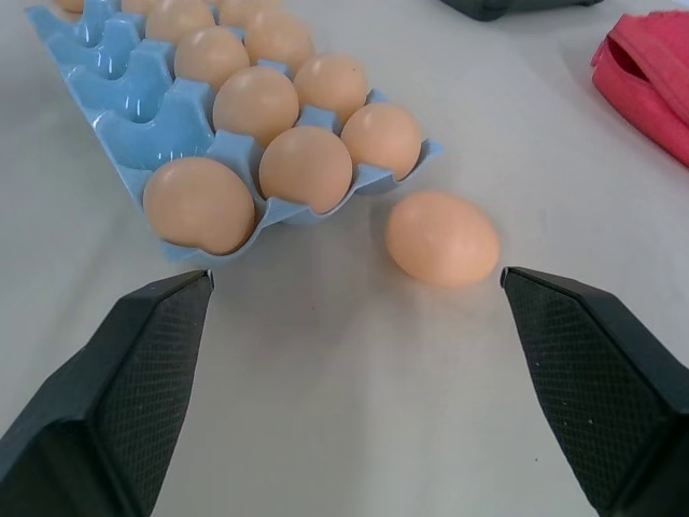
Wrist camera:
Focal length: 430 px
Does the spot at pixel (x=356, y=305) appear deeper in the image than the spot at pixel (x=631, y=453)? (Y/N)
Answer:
Y
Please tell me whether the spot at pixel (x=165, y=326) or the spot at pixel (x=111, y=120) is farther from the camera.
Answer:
Measured from the camera, the farther of the spot at pixel (x=165, y=326) and the spot at pixel (x=111, y=120) is the spot at pixel (x=111, y=120).
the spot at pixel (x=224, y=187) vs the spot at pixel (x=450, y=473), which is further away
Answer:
Depth comparison of the spot at pixel (x=224, y=187) and the spot at pixel (x=450, y=473): the farther is the spot at pixel (x=224, y=187).
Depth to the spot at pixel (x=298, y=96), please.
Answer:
The spot at pixel (x=298, y=96) has a depth from the camera of 21.6 cm.
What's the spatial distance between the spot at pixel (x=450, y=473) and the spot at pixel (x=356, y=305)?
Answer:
A string stretched from the spot at pixel (x=450, y=473) to the spot at pixel (x=356, y=305) would measure 7.1 cm.
